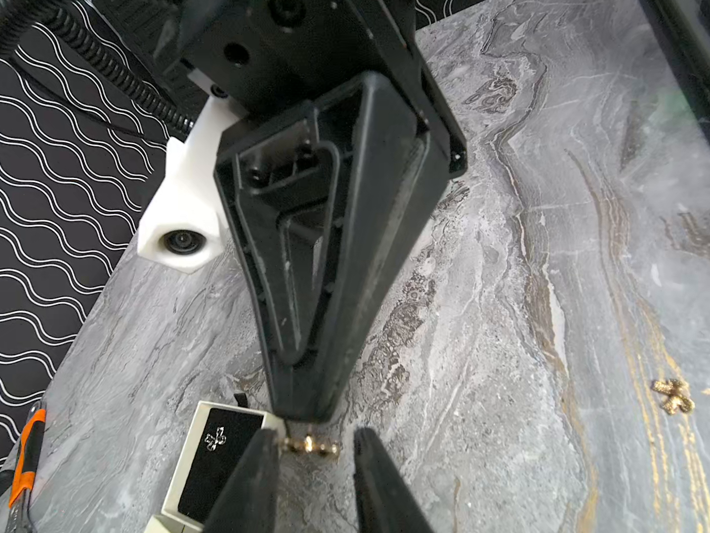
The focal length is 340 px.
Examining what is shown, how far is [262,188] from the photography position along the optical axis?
0.379ft

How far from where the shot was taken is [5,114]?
442 mm

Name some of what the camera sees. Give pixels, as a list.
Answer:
- gold earring [308, 445]

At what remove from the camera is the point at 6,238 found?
43.8cm

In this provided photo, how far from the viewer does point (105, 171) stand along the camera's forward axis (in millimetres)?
566

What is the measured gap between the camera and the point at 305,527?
0.226 m

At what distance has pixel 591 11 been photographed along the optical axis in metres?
0.366

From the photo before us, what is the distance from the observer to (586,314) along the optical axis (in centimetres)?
22.8

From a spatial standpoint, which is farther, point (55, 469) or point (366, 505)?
point (55, 469)

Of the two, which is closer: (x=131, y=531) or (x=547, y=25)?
(x=131, y=531)

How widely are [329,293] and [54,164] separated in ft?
2.140

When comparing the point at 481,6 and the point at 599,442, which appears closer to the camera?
the point at 599,442

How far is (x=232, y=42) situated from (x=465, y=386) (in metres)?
0.221

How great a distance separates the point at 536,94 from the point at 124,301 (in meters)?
0.580

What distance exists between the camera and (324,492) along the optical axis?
23.3cm

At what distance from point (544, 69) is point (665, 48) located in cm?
8.5

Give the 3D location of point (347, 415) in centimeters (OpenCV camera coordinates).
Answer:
(-0.7, 10.2, 25.3)

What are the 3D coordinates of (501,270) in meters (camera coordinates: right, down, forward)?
(0.106, 0.002, 0.265)
